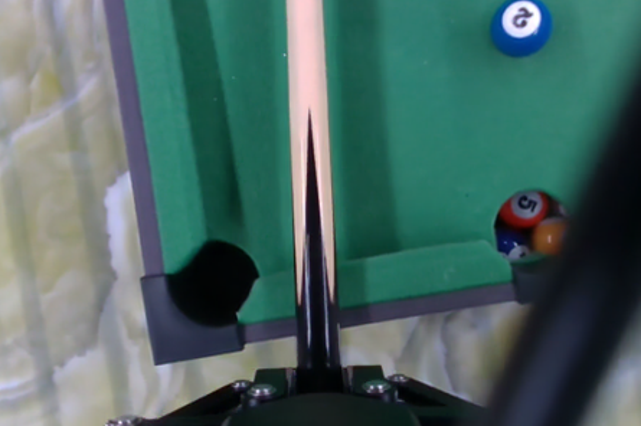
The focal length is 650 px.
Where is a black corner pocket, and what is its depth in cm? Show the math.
Location: (211, 287)
Endpoints: (185, 313), (249, 257)
Span in the image = sqrt((249 - 185)**2 + (313 - 257)**2) = 85 px
Physical span ~ 3.9 cm
Depth = focal length * physical span / span in the image = 650 * 3.9 / 85 = 29.8 cm
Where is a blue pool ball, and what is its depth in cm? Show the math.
Location: (522, 23)
Endpoints: (491, 27), (552, 27)
Span in the image = 552 - 491 = 61 px
Physical span ~ 2.4 cm
Depth = focal length * physical span / span in the image = 650 * 2.4 / 61 = 25.6 cm
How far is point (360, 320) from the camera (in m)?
0.278
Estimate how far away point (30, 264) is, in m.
0.353
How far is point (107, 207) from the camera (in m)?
0.352
